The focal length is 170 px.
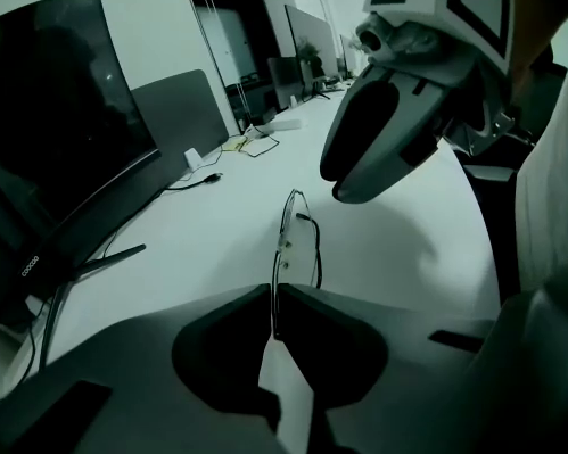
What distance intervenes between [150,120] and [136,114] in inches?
3.88

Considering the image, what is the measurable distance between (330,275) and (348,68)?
212.4cm

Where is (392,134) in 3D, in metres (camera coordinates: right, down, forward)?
(0.063, -0.051, 0.082)

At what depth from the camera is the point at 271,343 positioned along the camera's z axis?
0.136 m

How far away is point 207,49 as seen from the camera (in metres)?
0.504

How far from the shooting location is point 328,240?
0.190 m

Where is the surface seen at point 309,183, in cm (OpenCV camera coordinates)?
(4.1, -6.9, 26.9)

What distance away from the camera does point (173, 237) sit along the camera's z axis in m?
0.253

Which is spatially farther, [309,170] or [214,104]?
[214,104]

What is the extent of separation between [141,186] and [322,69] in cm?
109.1

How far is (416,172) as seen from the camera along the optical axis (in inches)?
8.86

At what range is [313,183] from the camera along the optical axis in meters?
0.266

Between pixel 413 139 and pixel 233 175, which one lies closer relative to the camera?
pixel 413 139

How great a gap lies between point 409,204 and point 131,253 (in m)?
0.432

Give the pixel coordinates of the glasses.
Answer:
(282,236)

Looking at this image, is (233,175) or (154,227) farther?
(233,175)

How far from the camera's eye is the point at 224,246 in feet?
0.717

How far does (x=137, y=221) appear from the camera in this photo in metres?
0.321
